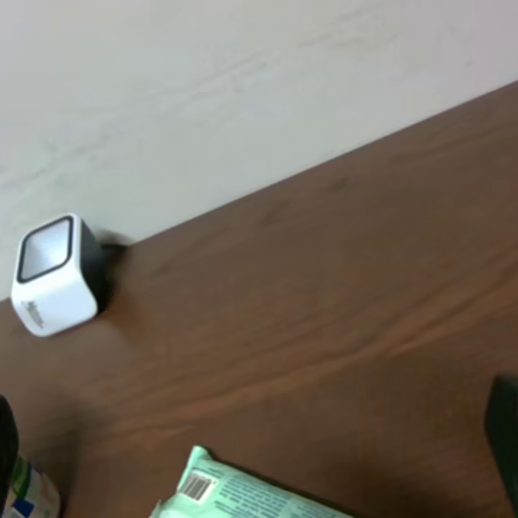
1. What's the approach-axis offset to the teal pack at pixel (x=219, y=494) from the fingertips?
10.2 centimeters
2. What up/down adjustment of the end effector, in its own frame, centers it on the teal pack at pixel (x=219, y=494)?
down by 14.8 centimeters
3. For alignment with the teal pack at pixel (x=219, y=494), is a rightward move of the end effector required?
no
